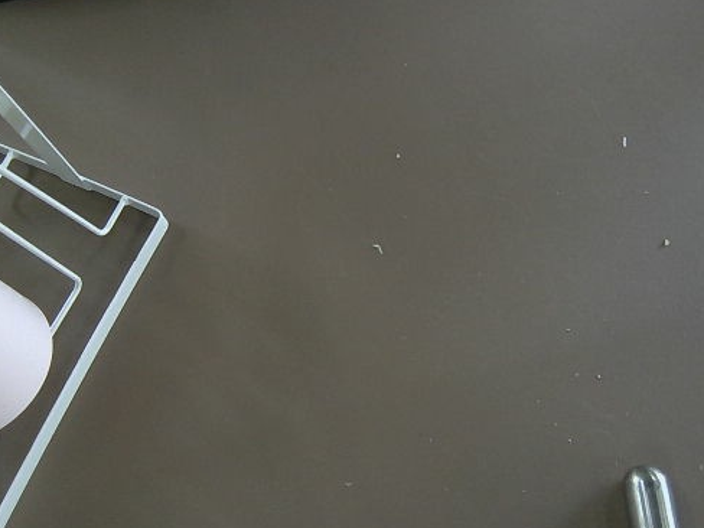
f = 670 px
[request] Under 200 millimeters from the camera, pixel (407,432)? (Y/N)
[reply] N
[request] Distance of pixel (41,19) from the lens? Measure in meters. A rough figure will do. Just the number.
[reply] 0.46
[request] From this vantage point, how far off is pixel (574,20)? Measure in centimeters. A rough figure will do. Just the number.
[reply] 46
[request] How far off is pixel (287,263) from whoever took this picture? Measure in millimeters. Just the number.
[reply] 404
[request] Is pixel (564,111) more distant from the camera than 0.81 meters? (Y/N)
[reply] N
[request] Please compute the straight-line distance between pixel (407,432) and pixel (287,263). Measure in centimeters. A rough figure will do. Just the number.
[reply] 12
